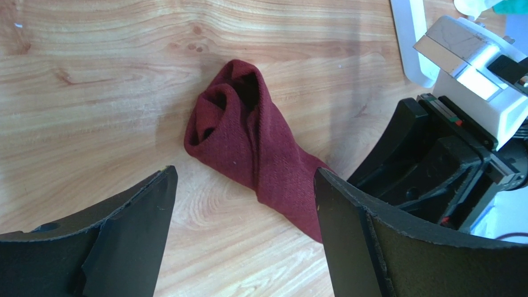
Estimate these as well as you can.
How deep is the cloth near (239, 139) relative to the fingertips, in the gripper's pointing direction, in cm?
3.5 centimeters.

